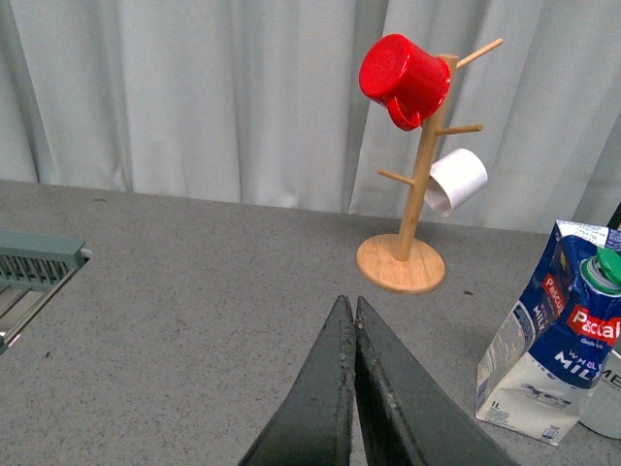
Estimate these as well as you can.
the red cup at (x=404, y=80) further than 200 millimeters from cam Yes
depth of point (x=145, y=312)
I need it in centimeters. ~47.4 centimeters
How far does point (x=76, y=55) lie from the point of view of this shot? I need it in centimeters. ~59.6 centimeters
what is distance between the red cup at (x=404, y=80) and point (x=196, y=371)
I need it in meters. ~0.363 meters
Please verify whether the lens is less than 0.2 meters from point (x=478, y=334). No
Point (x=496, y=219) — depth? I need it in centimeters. ~68.6 centimeters
